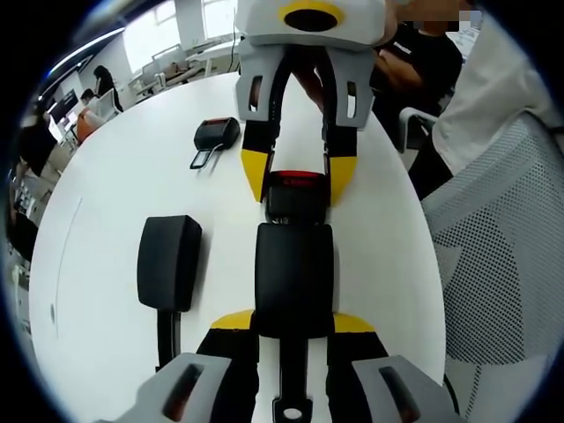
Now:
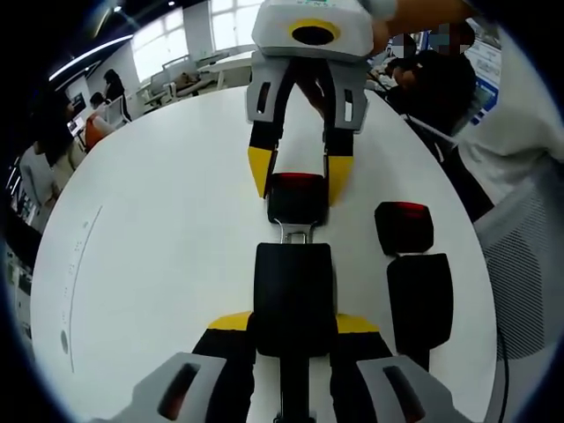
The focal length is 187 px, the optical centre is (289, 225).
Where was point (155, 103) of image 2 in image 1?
[147, 93]
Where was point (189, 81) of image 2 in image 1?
[179, 70]
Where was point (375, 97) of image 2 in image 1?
hidden
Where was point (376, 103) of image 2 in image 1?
hidden
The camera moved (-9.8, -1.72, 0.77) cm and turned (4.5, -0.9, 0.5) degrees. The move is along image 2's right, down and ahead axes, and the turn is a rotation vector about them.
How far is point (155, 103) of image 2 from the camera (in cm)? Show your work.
Same point in image 1: (147, 93)
Lens distortion: too large to triangulate
Depth ≈ 167.1 cm
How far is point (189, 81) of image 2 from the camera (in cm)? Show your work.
Same point in image 1: (179, 70)
Lens distortion: too large to triangulate
Depth ≈ 156.6 cm
